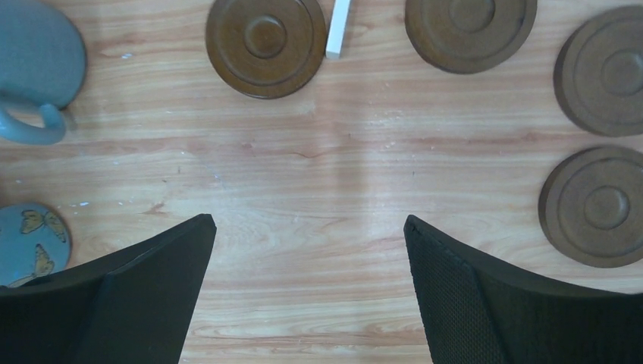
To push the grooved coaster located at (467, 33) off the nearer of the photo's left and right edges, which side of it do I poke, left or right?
left
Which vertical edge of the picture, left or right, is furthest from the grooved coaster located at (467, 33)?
left
